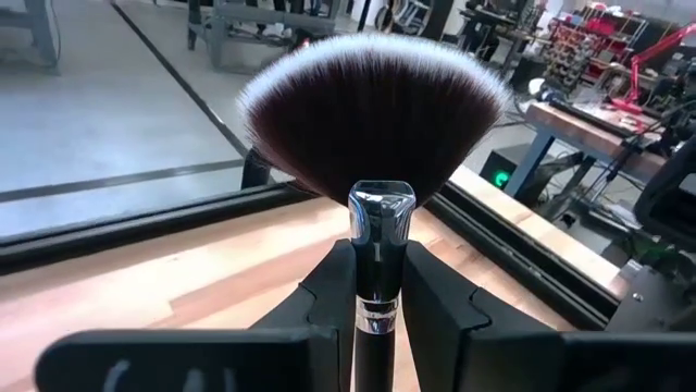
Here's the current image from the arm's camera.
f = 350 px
1. So how far is the silver ferrule at (380, 235) from pixel (107, 26)? Roughly is fine.
About 409 centimeters.
2. Can you tell how far pixel (519, 279) is from the camera? Roughly is fine.
About 40 centimeters.
3. depth of the silver ferrule at (380, 235)
Roughly is fine.
About 9 centimeters.
4. What distance is pixel (324, 352) from the camera at? Roughly is fine.
About 4 centimeters.
5. Is pixel (107, 26) nearer the camera than pixel (579, 245) is?
No.
6. Is pixel (173, 192) nearer than 300 centimeters to the camera or not?
Yes.
7. Pixel (424, 57) and pixel (173, 207): which one is nearer to the camera?
Pixel (424, 57).
